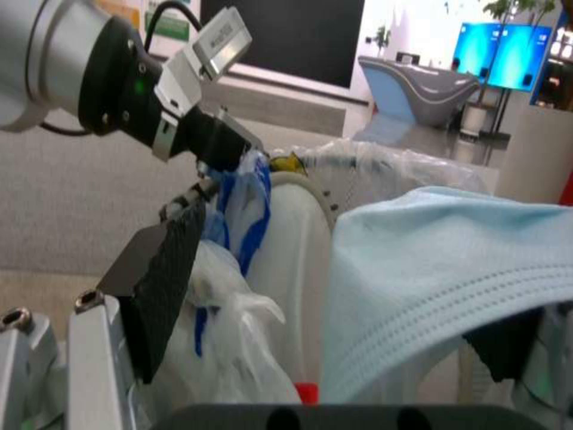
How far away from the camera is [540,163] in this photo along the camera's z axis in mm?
1095

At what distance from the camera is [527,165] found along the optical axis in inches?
44.95

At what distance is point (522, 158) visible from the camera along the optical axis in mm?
1156

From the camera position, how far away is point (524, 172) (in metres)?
1.153

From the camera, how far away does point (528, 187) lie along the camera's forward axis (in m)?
1.146
